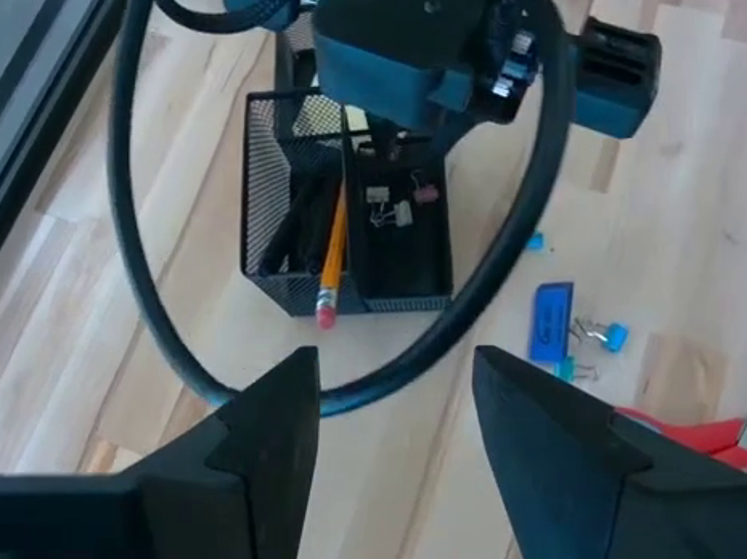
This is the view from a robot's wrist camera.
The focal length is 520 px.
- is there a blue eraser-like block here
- Yes.
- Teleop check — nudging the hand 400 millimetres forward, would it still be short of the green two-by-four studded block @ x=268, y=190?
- Can't see any green two-by-four studded block.
